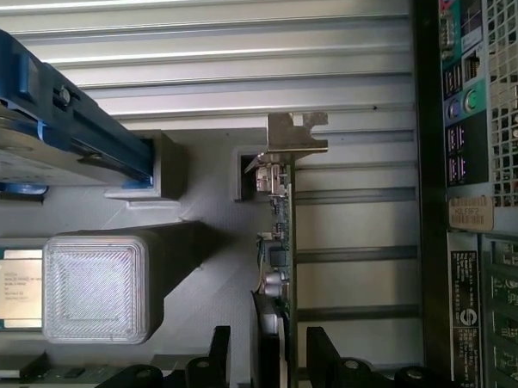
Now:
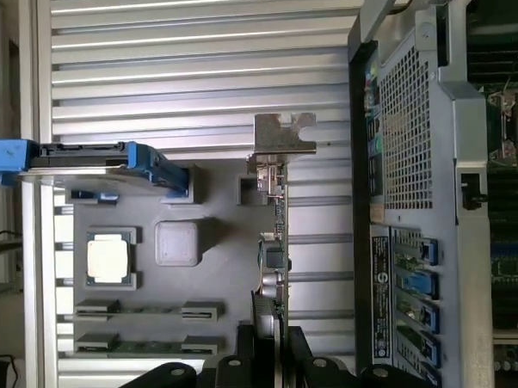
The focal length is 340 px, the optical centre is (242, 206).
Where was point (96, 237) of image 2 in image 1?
[7, 253]
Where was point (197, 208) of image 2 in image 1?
[170, 206]
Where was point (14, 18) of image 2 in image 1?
out of view
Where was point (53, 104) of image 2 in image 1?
out of view
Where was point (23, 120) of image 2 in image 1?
out of view
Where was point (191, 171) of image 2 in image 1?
[158, 145]
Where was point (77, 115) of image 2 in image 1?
out of view
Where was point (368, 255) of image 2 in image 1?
[445, 281]
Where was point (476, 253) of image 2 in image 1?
out of view
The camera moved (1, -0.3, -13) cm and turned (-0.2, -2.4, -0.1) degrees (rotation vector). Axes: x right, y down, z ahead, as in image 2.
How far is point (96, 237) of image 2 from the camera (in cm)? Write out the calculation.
In image 1: (7, 253)
Lens distortion: small
Without the rotation = (7, 253) rotated by (0.2, 2.4, 0.1) degrees = (27, 250)
Shift in x = 27 - 96 = -69 px
Pixels from centre = 27 - 242 = -215 px
Depth = (focal length * move right - pixels from centre * move ahead) / shift = (340 * 1 - (-215) * (-13)) / (-69) = (340 - 2795) / (-69) = -2455 / (-69) = 35.6 cm
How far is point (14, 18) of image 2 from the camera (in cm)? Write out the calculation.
In image 1: out of view, so can't triangulate
Estimated depth ~ 121.9 cm
